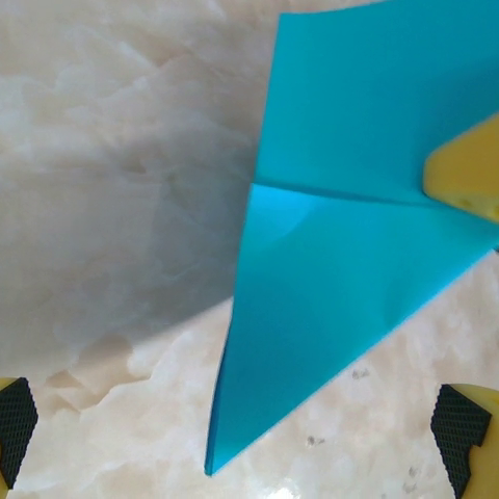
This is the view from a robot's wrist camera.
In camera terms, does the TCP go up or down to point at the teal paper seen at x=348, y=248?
Up.
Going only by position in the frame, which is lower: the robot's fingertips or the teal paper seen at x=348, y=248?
The robot's fingertips.
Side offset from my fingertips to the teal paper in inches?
1.5 inches to the right.
